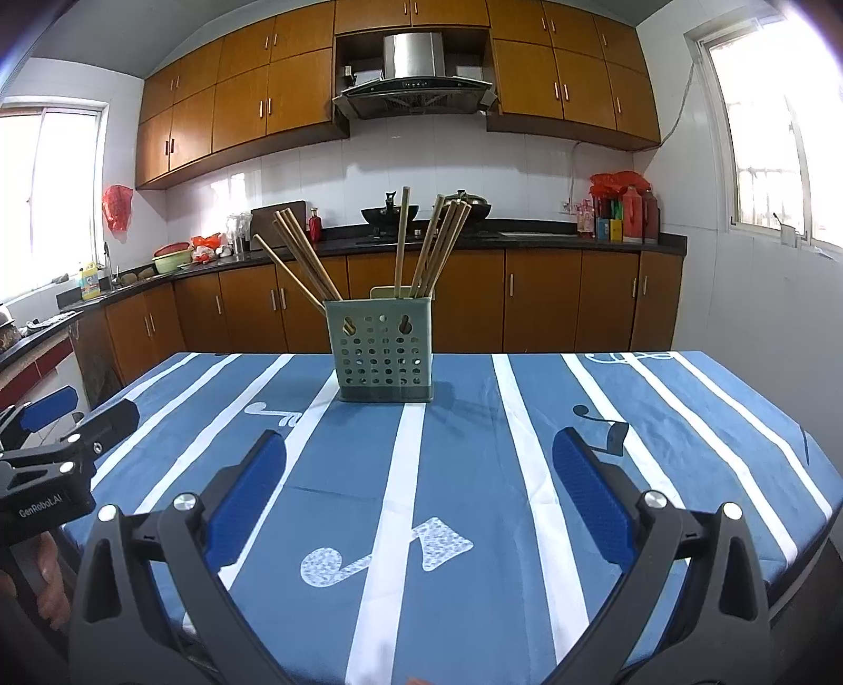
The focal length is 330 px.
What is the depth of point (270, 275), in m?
1.50
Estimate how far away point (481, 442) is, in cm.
34.1
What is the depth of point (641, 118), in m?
1.28
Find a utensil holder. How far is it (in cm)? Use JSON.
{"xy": [382, 345], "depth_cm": 39.9}
